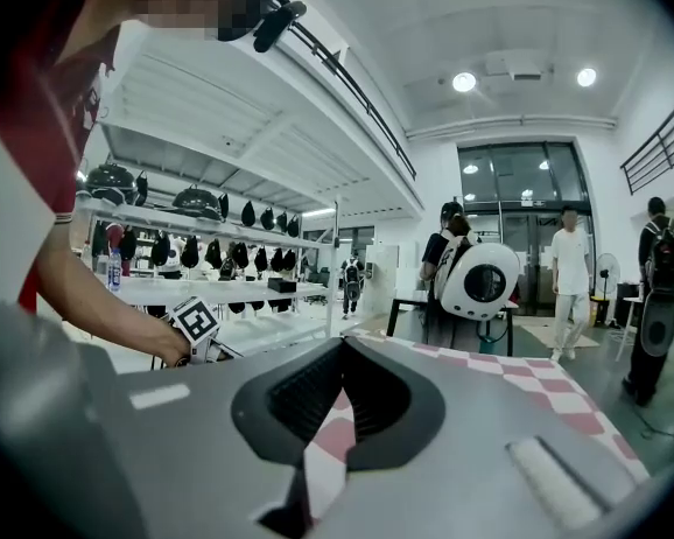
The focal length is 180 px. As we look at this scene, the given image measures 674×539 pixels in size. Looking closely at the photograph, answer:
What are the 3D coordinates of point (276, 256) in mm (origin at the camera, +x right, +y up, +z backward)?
(-677, 145, -1942)

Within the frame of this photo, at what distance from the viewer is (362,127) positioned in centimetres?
178.4

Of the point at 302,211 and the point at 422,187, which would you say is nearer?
the point at 302,211

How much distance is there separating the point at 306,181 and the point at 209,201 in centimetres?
282.4

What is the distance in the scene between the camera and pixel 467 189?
3.75 metres

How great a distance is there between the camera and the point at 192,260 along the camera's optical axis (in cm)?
126.0

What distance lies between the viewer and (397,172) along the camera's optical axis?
2.71 m

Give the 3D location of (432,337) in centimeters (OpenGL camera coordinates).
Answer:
(61.7, -46.0, -104.5)

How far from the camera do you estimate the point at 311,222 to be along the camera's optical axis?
6.23 m

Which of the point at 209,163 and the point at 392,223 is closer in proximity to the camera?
the point at 209,163

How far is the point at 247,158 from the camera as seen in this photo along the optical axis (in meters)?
2.18

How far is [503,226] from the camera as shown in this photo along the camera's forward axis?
10.605 ft

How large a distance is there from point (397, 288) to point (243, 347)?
3819 millimetres

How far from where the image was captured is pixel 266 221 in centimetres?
177.3

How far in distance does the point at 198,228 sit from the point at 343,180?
9.894 feet

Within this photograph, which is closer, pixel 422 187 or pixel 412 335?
pixel 412 335

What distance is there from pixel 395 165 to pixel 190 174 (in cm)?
274.7
